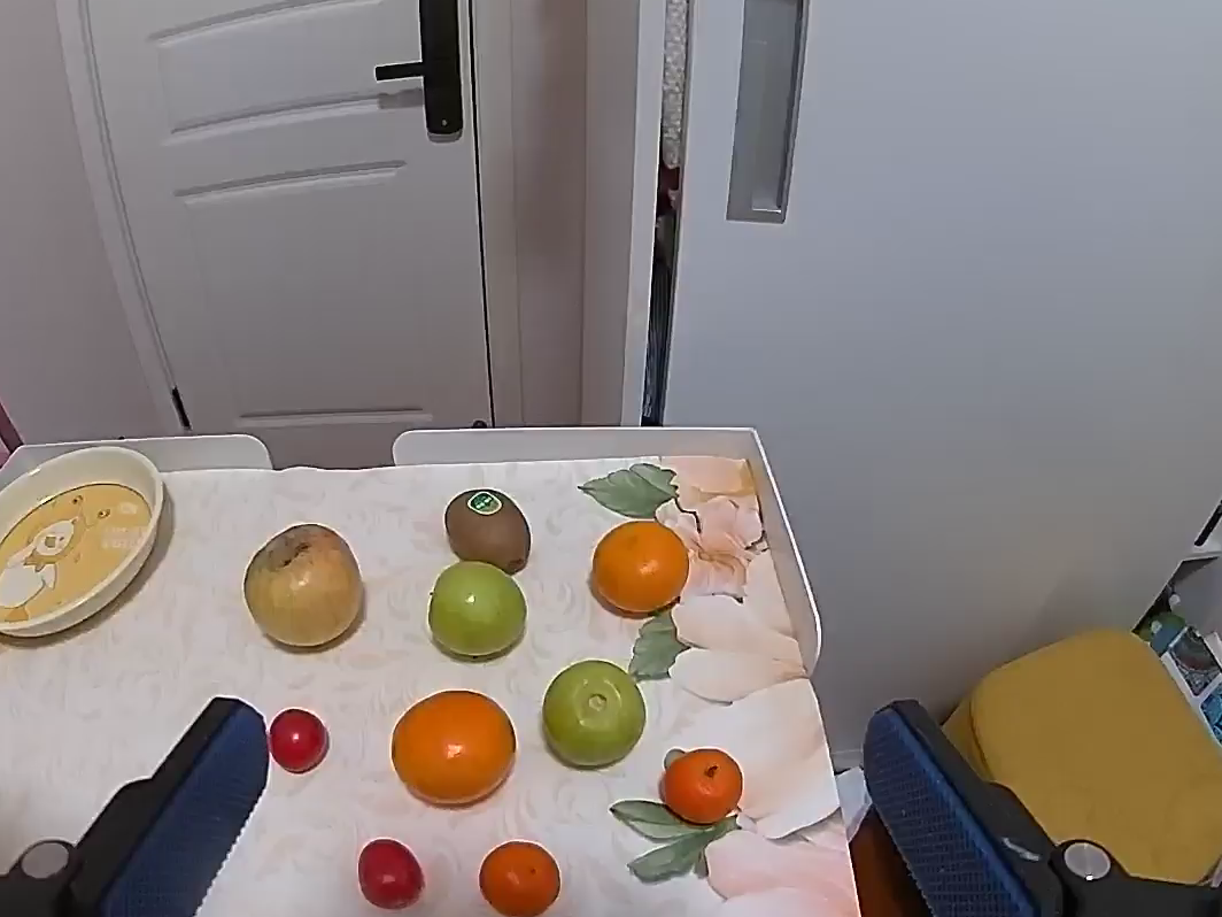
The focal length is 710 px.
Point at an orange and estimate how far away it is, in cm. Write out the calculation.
Location: (639, 567)
Edge pixels: (590, 569), (689, 569)
Span in pixels = 689 - 590 = 99 px
Physical span: about 5.8 cm
Depth = focal length * physical span / span in pixels = 710 * 5.8 / 99 = 41.6 cm
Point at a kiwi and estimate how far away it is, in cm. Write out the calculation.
Location: (488, 526)
Edge pixels: (444, 515), (531, 540)
Span in pixels = sqrt((531 - 444)^2 + (540 - 515)^2) = 91 px
Physical span: about 5.8 cm
Depth = focal length * physical span / span in pixels = 710 * 5.8 / 91 = 45.3 cm
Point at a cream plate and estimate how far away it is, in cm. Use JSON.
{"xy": [57, 542], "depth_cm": 44.8}
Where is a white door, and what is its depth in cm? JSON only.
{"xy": [284, 101], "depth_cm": 104.9}
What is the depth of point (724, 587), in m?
0.439
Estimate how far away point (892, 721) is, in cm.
9.9
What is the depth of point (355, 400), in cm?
150.0
